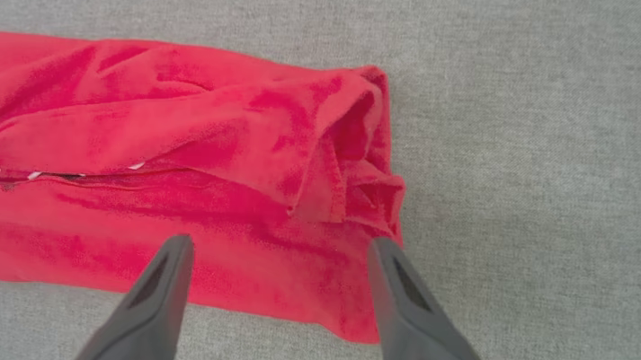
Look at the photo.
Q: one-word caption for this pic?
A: Fabric
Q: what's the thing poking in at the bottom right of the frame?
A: It's a gripper finger.
Q: Are the camera and the garment at [103, 118] separated by more than 9 cm? (yes/no)
A: yes
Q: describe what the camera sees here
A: A crumpled piece of soft fabric lies on a grey woven surface, with two dark gripper fingers reaching in from the bottom edge.
Q: i need the depth for the point at [422, 179]
In cm, please.
A: Close to 20.0 cm.
